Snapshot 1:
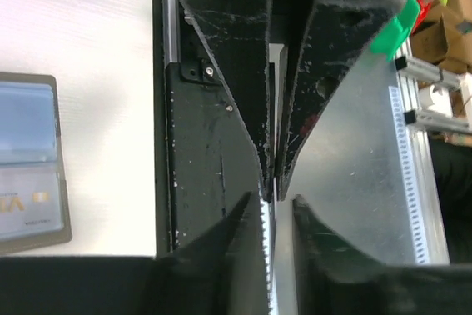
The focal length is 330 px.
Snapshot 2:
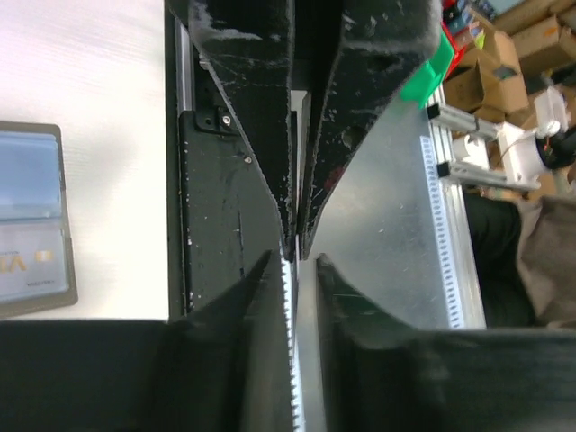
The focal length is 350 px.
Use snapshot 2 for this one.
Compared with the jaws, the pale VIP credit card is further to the left in the image.
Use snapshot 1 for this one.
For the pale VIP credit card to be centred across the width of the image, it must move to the right.
